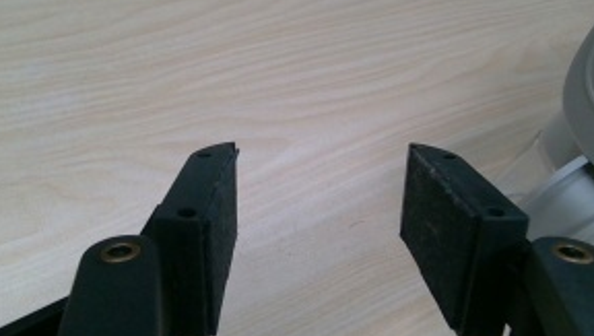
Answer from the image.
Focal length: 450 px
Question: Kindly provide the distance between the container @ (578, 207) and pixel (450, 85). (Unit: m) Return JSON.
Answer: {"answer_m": 0.176}

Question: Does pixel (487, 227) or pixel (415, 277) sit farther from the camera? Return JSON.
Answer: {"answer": "pixel (415, 277)"}

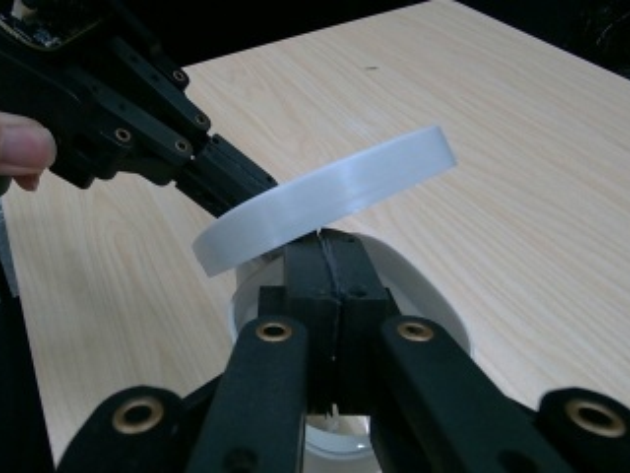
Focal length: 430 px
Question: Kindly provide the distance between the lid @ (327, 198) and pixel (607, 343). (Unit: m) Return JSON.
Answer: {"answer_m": 0.248}

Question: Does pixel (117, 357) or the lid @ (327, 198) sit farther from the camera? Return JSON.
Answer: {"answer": "pixel (117, 357)"}

